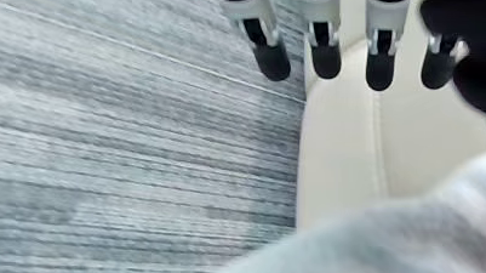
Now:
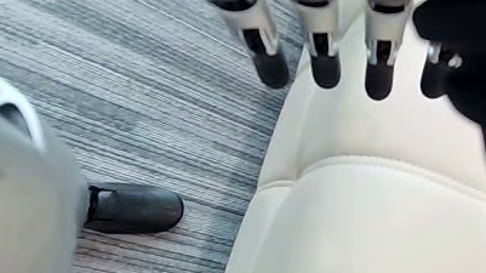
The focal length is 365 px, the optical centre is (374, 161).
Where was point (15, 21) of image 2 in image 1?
out of view
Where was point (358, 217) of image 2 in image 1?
out of view
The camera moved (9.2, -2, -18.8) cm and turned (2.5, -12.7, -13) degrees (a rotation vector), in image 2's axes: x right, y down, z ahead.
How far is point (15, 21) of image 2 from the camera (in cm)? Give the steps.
In image 1: out of view, so can't triangulate
Depth by eye ≈ 47.4 cm
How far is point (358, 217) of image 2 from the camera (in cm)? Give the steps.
In image 1: out of view, so can't triangulate
Depth by eye ≈ 26.5 cm
